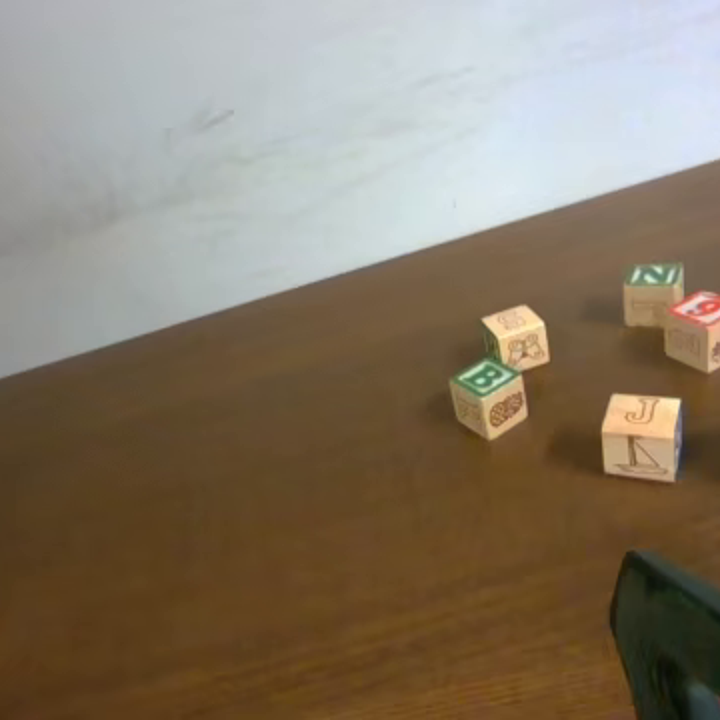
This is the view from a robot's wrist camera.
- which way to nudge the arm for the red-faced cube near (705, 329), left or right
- Looks like right.
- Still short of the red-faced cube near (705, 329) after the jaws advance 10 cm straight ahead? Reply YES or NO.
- YES.
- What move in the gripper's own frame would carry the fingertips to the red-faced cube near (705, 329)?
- Go 22.0 cm to the right, 6.6 cm down and 25.2 cm forward.
